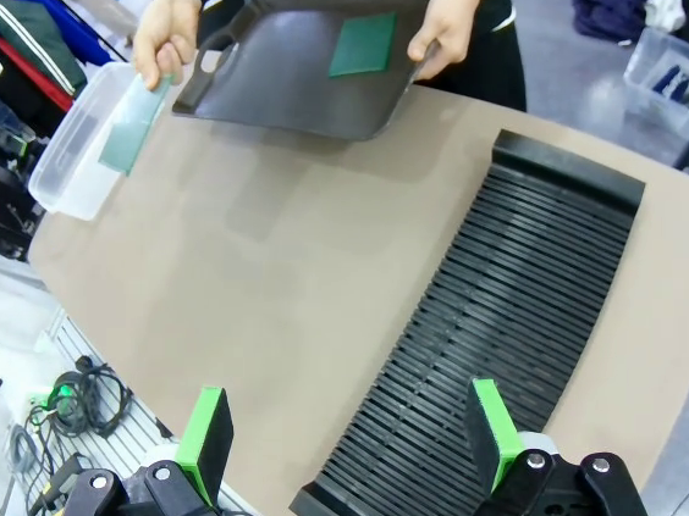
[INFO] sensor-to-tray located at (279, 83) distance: 594 mm
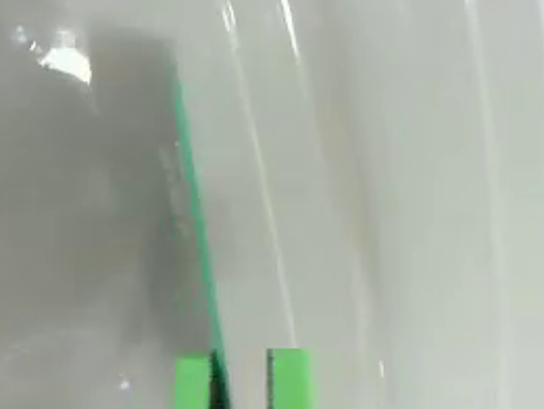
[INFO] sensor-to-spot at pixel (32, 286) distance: 216 mm
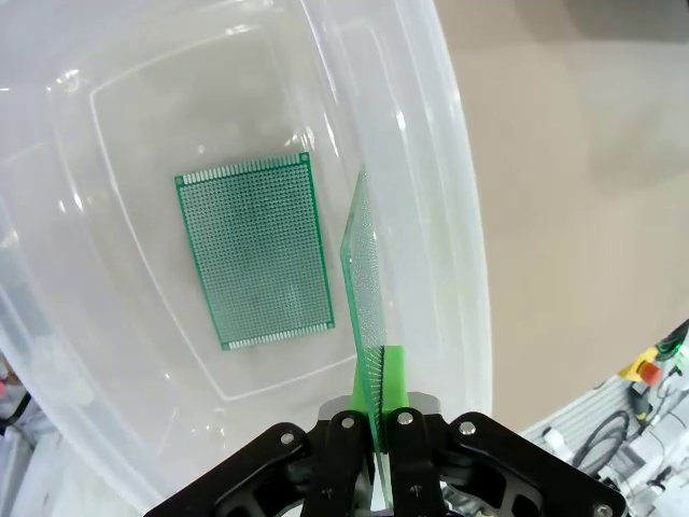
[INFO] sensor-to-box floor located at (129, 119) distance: 194 mm
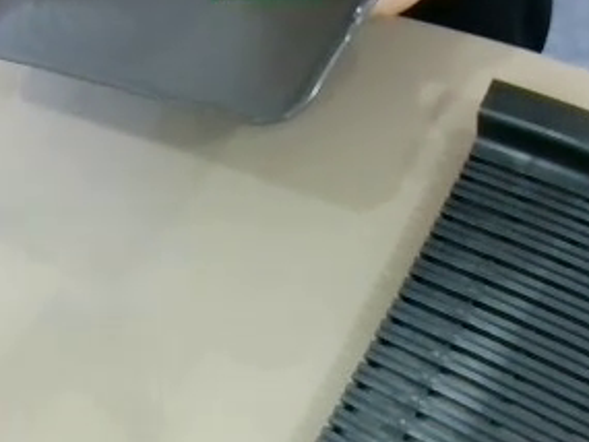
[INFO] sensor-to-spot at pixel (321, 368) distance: 499 mm
